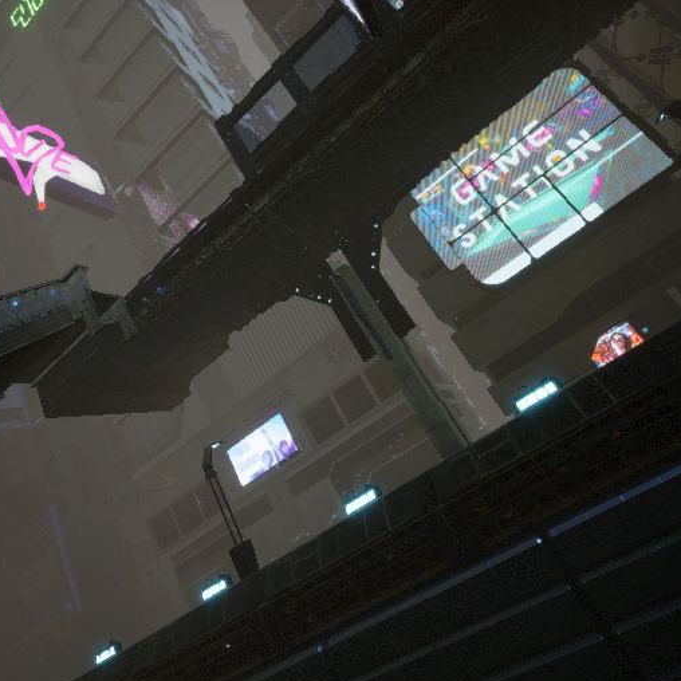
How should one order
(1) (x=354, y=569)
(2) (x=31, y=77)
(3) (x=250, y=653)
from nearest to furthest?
(1) (x=354, y=569) → (3) (x=250, y=653) → (2) (x=31, y=77)

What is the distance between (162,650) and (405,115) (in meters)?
18.1

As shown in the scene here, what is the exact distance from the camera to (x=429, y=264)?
22.6m

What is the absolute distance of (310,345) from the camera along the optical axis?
2910 centimetres

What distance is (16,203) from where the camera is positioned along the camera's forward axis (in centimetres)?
5202

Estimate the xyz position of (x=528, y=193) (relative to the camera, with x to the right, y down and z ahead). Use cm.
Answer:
(868, -677, 1941)

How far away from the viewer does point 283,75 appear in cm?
1369

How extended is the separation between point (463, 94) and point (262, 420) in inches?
916

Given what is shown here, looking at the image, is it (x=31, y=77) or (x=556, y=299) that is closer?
(x=556, y=299)

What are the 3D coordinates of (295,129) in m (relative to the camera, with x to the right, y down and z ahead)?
(-1.40, -6.63, 13.35)

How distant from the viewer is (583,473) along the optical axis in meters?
9.20

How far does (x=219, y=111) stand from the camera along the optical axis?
40.0 m

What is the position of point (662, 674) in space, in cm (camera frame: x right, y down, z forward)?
(585, 606, 777)

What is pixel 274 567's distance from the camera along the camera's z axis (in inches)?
495

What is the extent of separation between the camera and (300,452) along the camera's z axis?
28.2 metres

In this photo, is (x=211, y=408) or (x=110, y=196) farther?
(x=110, y=196)

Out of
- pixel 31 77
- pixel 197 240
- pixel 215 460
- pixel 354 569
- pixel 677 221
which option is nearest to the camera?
pixel 354 569

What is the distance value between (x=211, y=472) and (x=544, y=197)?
1833 centimetres

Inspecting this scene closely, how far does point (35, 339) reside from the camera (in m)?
12.5

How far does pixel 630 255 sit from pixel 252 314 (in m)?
16.4

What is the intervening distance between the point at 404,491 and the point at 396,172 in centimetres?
1056

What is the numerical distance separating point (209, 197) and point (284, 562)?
100 feet

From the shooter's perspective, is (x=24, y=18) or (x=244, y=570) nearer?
(x=244, y=570)
